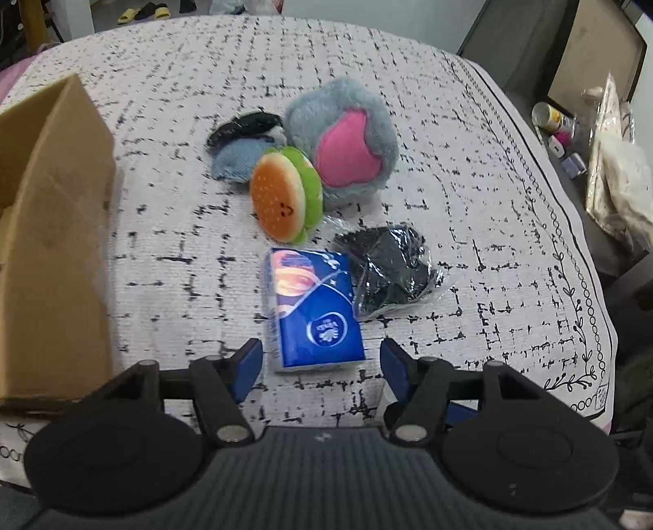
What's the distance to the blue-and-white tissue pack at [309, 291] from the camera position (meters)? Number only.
0.169
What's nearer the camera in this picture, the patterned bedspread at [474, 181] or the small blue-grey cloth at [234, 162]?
small blue-grey cloth
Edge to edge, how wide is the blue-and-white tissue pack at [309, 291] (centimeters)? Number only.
4.9
